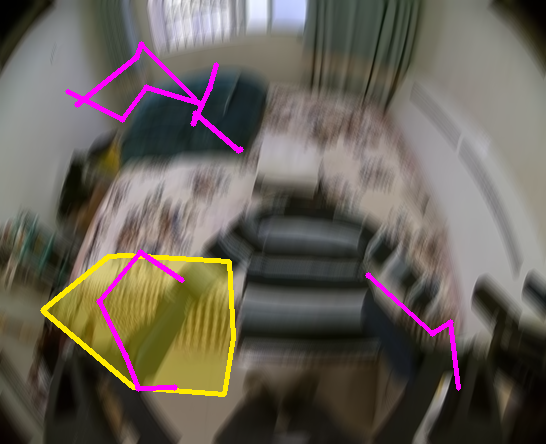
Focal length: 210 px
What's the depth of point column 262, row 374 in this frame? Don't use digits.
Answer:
seventy-six centimetres
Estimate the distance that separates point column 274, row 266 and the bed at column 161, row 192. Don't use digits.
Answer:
fifty-nine centimetres
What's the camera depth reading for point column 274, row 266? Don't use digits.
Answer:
sixty-three centimetres
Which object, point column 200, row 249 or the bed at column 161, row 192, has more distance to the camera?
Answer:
the bed at column 161, row 192
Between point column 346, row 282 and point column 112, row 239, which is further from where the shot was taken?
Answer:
point column 112, row 239
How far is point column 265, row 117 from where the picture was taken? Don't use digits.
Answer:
one hundred twelve centimetres
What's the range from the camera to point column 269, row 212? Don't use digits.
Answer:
seventy-four centimetres
